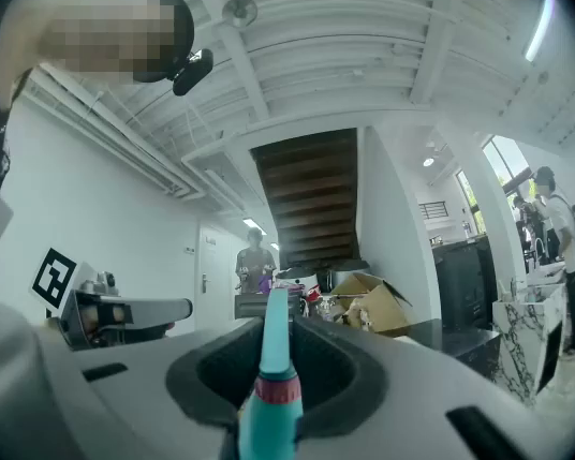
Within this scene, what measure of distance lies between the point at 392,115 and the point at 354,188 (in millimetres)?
999

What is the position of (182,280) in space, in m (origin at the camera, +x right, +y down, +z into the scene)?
(-1.504, 0.716, 2.001)

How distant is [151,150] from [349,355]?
2.05 metres

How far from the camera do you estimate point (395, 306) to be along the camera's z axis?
784 mm

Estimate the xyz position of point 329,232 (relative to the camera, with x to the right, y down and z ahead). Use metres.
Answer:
(0.690, 0.032, 2.592)

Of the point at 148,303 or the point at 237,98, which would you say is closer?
the point at 148,303

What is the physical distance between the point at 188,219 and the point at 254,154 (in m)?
1.48

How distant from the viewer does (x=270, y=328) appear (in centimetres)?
9.5

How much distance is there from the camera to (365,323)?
0.76m

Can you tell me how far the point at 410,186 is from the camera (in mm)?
1207

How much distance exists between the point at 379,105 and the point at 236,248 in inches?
141.03

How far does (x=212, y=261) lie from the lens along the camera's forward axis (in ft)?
9.04

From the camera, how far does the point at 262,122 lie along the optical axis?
138.2 cm

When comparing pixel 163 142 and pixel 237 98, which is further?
pixel 163 142

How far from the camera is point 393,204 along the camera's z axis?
1.43 m

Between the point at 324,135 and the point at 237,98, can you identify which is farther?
the point at 324,135

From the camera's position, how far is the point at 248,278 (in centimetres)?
163.6
